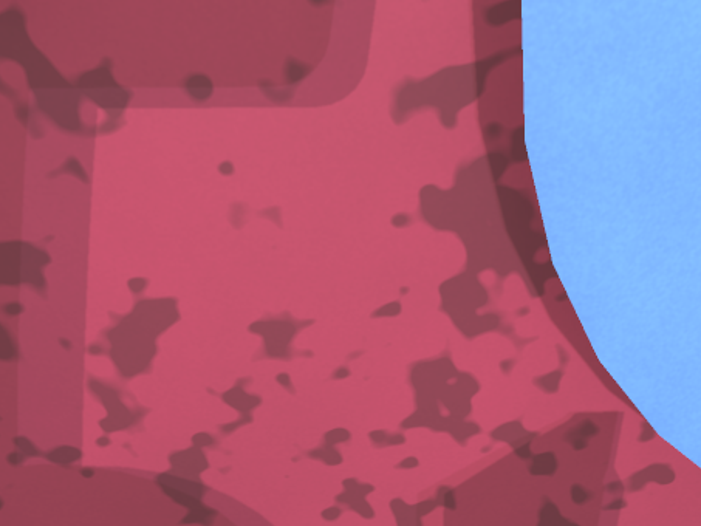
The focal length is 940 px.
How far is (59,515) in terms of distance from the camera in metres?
0.166

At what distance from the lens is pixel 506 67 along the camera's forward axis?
0.121 meters

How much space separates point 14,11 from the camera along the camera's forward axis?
115 millimetres

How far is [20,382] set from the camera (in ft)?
0.488

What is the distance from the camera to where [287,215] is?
0.435ft

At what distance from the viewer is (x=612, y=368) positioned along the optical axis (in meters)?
0.130

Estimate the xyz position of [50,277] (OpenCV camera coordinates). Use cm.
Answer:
(-4.4, 0.2, 13.8)

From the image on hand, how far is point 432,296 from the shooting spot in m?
0.141

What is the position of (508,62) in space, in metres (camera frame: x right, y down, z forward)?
(0.020, -0.026, 0.120)

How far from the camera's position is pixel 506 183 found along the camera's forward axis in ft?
0.428

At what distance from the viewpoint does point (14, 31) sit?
11.6cm
